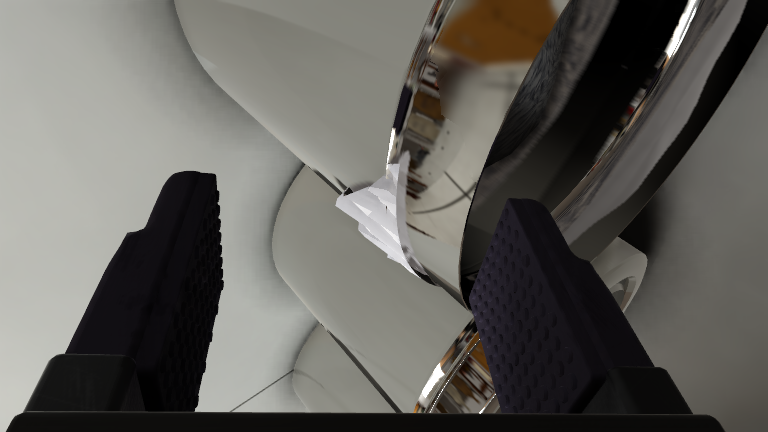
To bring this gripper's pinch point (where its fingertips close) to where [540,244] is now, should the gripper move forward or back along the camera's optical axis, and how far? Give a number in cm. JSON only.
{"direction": "back", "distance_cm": 1.9}

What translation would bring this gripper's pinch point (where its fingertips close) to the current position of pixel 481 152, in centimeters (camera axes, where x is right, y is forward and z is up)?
(3.2, 0.1, 2.4)

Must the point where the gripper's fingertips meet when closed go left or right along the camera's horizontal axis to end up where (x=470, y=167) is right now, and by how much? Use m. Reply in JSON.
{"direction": "right", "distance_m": 0.030}

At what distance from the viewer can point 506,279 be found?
0.12m

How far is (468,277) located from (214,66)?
17.0 cm

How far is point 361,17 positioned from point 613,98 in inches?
8.00

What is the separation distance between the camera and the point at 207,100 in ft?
1.01

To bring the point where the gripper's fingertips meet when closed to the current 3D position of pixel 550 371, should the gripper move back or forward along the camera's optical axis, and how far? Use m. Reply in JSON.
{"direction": "back", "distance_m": 0.032}

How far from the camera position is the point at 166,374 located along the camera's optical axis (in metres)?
0.08

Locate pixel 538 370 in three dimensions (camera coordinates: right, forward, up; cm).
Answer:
(3.2, 10.2, -3.2)

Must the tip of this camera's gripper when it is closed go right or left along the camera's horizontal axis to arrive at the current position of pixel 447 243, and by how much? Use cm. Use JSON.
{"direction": "right", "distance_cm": 2.7}

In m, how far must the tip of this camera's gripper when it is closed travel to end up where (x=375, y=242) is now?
0.08

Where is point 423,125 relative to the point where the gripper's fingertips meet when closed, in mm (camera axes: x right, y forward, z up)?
(18, 14, 33)

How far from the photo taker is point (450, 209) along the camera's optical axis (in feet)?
0.48

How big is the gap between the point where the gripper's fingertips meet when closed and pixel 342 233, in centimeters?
22.5

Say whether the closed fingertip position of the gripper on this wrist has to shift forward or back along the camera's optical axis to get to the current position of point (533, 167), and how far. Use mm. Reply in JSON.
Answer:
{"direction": "forward", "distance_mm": 185}

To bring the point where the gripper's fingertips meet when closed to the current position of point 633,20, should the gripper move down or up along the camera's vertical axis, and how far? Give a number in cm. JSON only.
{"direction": "up", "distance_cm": 11.7}

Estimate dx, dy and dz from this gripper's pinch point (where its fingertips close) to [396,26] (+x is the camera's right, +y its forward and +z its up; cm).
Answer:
(1.0, 1.5, 6.3)

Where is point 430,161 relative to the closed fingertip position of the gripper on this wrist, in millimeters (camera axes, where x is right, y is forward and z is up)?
(20, 16, 23)
